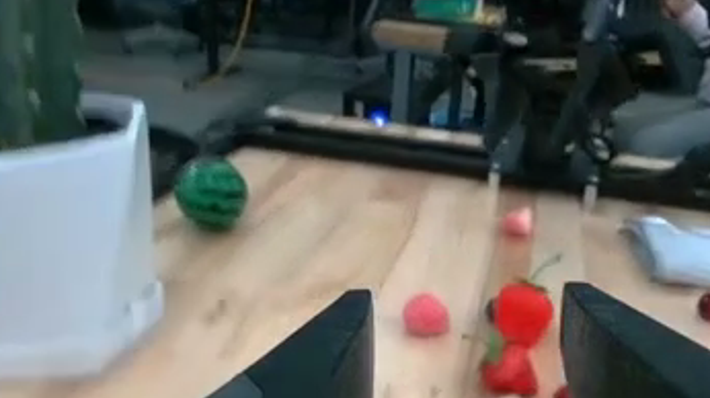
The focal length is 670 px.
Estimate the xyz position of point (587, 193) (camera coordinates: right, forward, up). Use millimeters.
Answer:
(254, 705, 5)

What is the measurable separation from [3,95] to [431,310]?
0.29 m

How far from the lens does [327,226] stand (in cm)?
62.0

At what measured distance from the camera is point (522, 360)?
39.7 centimetres

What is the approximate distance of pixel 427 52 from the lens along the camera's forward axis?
80.37 inches

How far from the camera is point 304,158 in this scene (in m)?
0.80

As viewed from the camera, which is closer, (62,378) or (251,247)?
(62,378)

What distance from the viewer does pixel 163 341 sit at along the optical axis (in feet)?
1.43

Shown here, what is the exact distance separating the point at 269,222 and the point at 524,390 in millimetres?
306

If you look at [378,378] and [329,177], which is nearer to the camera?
[378,378]

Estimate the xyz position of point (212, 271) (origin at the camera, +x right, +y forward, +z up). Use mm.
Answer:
(-110, 528, -57)

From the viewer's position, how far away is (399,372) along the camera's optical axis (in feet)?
1.37

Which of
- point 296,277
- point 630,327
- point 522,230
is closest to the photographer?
point 630,327

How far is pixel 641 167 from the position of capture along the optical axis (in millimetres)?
766

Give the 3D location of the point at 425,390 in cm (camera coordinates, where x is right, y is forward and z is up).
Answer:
(4.4, 40.1, -11.7)

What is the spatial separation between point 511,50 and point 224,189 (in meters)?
0.27

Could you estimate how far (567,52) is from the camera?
1.622 feet

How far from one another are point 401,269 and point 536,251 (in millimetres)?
135

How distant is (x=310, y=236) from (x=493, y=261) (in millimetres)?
163

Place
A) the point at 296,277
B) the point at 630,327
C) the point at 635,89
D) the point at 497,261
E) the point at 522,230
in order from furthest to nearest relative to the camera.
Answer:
the point at 522,230
the point at 497,261
the point at 296,277
the point at 635,89
the point at 630,327

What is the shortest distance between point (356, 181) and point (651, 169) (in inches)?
13.57

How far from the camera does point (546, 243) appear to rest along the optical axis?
0.61 m

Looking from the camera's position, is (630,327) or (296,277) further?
(296,277)
